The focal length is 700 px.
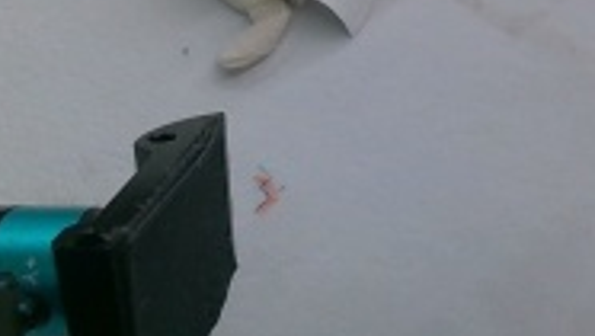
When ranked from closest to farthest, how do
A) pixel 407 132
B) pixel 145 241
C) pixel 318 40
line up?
pixel 145 241, pixel 407 132, pixel 318 40

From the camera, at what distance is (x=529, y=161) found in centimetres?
17.5

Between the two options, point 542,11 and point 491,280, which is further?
point 542,11

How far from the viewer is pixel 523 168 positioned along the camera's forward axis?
0.570ft

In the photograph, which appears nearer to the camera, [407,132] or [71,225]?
[71,225]

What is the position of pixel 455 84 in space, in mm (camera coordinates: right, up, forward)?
(45, 23, 191)

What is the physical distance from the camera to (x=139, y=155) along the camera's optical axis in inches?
3.76

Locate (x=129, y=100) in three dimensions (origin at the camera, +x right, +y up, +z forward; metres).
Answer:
(-0.044, 0.018, 0.191)

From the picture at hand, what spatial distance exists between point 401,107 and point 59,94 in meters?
0.092

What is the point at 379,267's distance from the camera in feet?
0.525

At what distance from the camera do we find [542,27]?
0.204m

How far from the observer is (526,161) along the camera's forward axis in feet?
0.575

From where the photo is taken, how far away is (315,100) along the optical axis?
0.189 m

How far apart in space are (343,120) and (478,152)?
36 mm

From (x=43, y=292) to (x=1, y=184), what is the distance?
0.105 meters

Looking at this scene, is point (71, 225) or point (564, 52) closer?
point (71, 225)

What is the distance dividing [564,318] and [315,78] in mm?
91

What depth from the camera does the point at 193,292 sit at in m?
0.090

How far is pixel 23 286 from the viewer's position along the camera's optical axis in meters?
0.081

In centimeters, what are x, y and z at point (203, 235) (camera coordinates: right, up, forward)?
(-1.2, -0.9, 9.3)

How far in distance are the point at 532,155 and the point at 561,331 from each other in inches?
1.90

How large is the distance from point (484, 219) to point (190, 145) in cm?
9.4

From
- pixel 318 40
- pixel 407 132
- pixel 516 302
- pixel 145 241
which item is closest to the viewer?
pixel 145 241
